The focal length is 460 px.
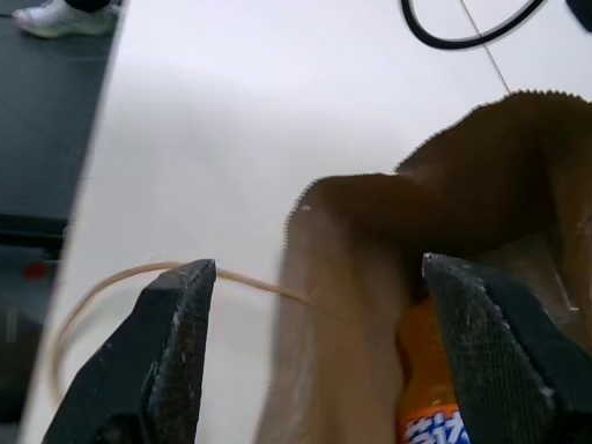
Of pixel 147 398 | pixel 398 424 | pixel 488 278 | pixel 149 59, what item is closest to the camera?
pixel 147 398

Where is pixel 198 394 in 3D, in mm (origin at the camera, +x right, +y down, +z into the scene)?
(-18, 32, 82)

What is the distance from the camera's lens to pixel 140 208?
0.263m

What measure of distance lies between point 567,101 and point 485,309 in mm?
147

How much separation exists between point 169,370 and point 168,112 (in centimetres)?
27.5

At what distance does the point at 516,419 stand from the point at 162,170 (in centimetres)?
25.4

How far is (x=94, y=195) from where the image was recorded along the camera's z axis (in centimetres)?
25.9

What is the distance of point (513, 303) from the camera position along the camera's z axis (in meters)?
0.075

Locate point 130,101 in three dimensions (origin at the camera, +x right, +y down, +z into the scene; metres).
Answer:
(-0.114, -0.083, 0.308)

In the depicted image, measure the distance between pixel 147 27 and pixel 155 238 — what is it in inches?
7.68

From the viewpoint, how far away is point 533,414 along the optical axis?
63 mm

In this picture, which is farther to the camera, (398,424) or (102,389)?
(398,424)

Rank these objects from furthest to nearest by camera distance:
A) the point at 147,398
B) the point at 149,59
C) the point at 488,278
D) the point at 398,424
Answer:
the point at 149,59 → the point at 398,424 → the point at 488,278 → the point at 147,398

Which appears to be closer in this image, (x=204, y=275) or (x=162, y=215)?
(x=204, y=275)

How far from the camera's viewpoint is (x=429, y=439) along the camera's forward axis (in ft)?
0.680

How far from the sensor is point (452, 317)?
0.295 ft

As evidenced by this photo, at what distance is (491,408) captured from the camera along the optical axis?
7.4 centimetres

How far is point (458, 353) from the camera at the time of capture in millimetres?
87

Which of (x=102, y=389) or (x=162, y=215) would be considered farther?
(x=162, y=215)

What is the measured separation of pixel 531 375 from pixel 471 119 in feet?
0.535

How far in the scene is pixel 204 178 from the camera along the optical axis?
0.289 metres

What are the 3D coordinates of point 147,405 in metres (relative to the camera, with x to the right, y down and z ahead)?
(-0.020, 0.025, 0.059)

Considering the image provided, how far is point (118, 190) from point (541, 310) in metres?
0.242
